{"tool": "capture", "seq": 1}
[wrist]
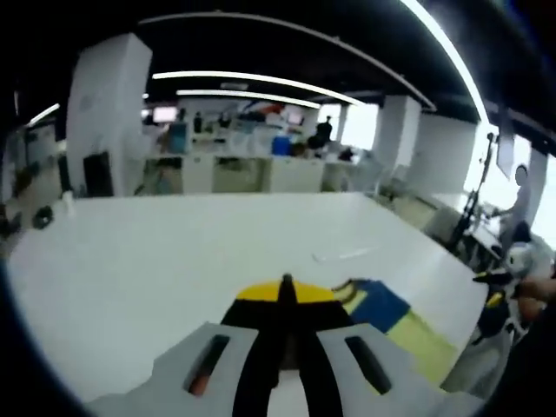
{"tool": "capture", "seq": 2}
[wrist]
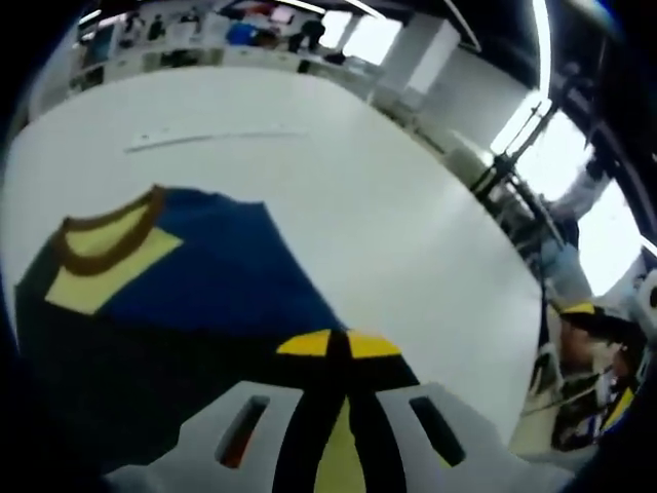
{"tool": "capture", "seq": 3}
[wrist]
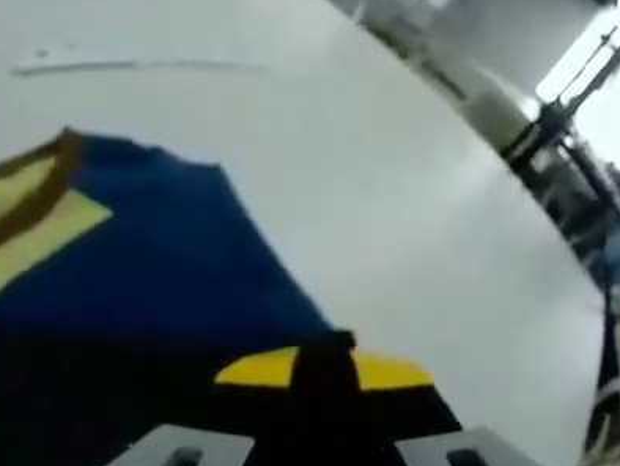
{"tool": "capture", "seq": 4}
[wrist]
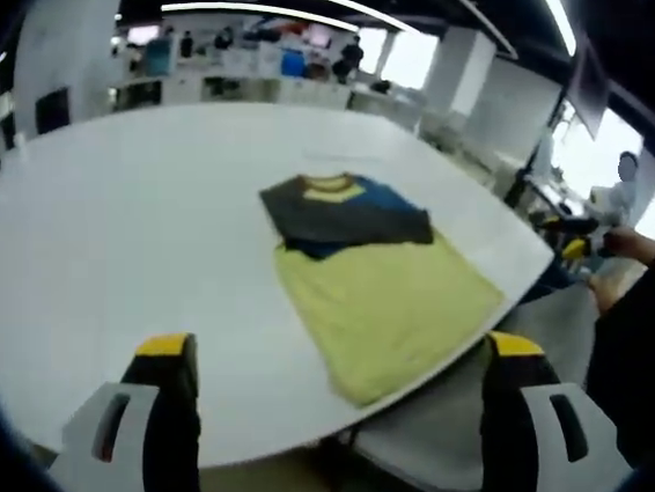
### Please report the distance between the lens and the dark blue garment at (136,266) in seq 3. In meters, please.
0.15 m

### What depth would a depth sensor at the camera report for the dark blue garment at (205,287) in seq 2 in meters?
0.13 m

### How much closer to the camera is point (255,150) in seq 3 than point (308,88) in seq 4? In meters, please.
1.85 m

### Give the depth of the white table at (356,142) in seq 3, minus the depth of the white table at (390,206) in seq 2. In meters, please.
0.05 m

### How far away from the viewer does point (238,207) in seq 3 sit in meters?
0.21 m

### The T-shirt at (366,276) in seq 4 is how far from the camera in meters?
0.36 m

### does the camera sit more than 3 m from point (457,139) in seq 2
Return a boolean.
false

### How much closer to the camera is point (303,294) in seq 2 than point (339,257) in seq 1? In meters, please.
0.47 m

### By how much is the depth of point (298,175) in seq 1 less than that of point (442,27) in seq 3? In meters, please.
1.28 m

